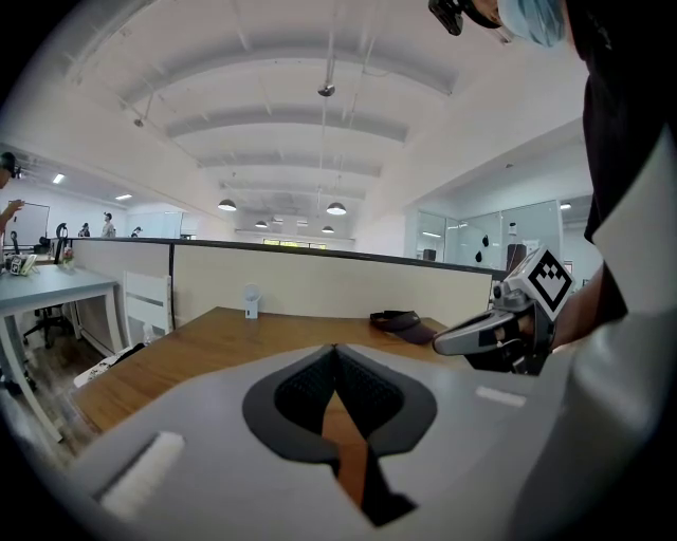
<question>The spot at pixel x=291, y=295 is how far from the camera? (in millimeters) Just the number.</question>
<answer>632</answer>
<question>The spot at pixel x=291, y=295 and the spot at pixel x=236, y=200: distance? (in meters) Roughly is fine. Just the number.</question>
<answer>6.35</answer>
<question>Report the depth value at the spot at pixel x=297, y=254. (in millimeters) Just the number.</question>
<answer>631</answer>
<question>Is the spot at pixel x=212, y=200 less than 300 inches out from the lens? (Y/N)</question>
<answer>Y</answer>
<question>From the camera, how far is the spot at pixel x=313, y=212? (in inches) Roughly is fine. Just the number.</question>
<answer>222</answer>
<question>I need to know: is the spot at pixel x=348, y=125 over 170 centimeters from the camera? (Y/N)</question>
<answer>Y</answer>
